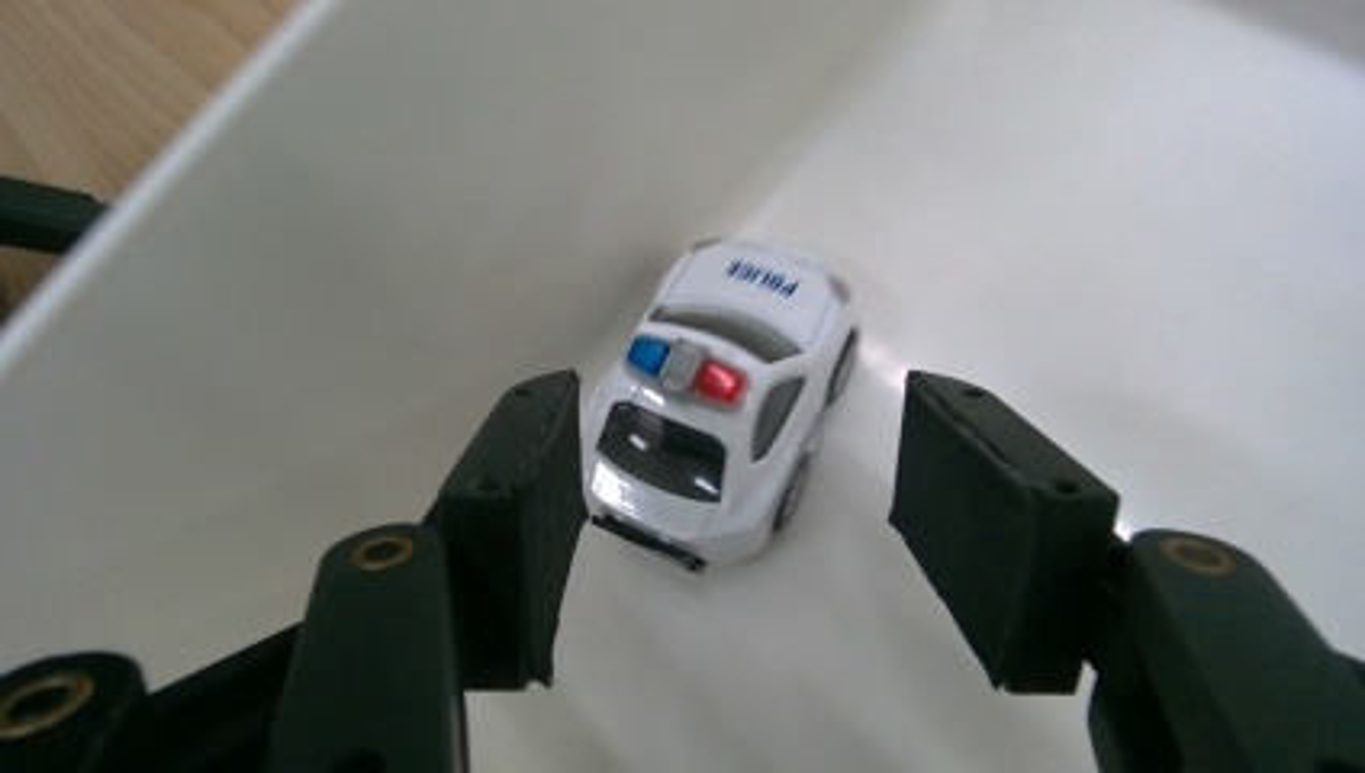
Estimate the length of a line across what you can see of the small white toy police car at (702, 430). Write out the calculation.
Physical span ≈ 6.3 cm
Endpoints: (649, 549), (784, 250)
Span in pixels = √((784 - 649)² + (549 - 250)²) = 328 px
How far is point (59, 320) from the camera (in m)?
0.079
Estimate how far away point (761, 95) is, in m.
0.143
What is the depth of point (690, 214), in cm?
15.1
